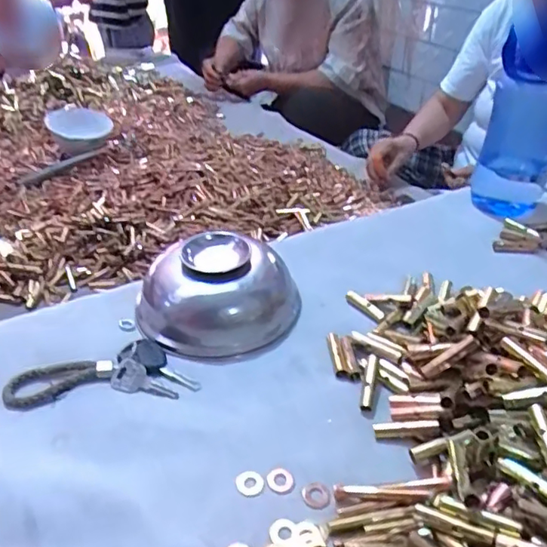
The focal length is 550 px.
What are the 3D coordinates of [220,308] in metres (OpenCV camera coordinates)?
(-0.043, 0.029, 0.445)

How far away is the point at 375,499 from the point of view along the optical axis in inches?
13.07

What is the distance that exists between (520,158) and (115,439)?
1.746 feet

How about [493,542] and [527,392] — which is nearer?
[493,542]

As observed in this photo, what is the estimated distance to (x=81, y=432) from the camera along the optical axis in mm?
370

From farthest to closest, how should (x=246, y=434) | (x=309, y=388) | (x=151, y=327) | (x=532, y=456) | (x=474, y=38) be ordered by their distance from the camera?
(x=474, y=38)
(x=151, y=327)
(x=309, y=388)
(x=246, y=434)
(x=532, y=456)

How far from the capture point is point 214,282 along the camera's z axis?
441 millimetres

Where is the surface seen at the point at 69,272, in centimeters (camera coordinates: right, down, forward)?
(-33.0, -0.1, 88.5)

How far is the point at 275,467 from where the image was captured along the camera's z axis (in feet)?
1.160

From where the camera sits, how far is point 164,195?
1.000 m

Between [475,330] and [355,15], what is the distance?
67.38 inches

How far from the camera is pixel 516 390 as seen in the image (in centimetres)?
35.3

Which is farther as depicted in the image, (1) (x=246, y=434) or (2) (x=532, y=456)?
(1) (x=246, y=434)

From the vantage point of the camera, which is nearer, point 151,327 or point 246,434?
point 246,434

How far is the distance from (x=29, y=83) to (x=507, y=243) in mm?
1313

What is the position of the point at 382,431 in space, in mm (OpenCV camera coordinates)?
(75, 109, 375)

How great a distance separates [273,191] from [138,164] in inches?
13.83

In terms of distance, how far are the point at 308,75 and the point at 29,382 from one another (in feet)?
5.281

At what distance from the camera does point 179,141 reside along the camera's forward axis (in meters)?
1.280

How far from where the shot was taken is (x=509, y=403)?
34.8cm

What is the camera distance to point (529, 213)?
639 mm

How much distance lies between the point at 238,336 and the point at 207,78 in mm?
1397

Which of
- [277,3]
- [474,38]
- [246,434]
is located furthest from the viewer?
[277,3]
